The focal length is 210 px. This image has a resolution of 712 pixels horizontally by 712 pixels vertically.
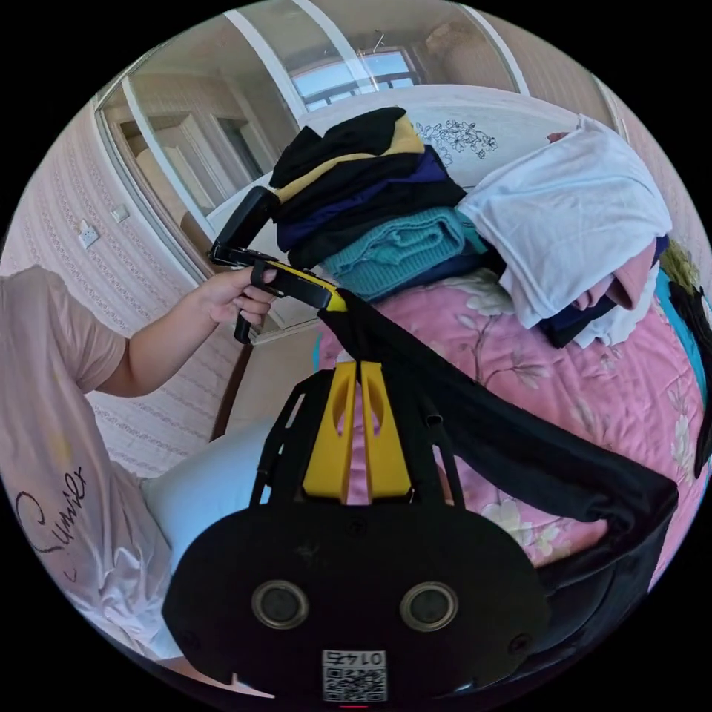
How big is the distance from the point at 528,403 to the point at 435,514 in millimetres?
203

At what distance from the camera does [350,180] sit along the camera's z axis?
203 millimetres

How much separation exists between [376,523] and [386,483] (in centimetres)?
1.6

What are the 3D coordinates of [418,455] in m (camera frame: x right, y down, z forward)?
(0.022, 0.033, 0.067)

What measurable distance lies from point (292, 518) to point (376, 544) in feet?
0.075

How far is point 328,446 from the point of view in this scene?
0.071m

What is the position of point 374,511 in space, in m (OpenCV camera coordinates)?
(0.005, 0.040, 0.047)

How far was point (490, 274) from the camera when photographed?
0.860 feet

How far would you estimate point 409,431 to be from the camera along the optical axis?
0.248ft

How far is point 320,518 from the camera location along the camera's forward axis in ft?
0.148

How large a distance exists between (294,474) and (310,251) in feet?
0.970

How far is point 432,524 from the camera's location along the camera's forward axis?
0.139 ft

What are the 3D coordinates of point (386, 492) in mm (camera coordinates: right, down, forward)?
(9, 40, 57)

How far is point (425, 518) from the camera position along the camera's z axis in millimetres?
44

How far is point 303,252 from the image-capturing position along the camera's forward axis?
280 millimetres

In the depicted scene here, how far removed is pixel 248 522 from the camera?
0.137 ft
